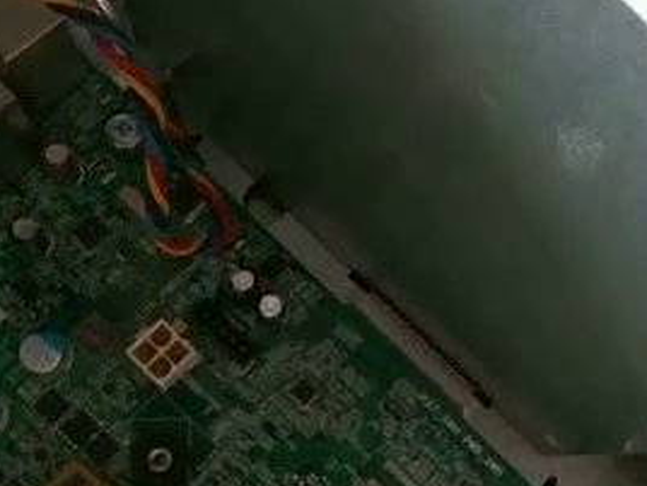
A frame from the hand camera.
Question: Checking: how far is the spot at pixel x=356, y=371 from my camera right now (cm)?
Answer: Around 21cm

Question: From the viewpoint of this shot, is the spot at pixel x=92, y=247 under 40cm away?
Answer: Yes

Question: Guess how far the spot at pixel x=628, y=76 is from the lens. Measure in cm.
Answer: Around 9cm

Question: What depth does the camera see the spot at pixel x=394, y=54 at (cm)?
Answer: Around 12cm

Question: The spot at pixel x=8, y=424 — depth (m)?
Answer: Around 0.20m

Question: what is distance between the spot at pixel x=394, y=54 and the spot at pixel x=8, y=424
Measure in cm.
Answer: Around 13cm

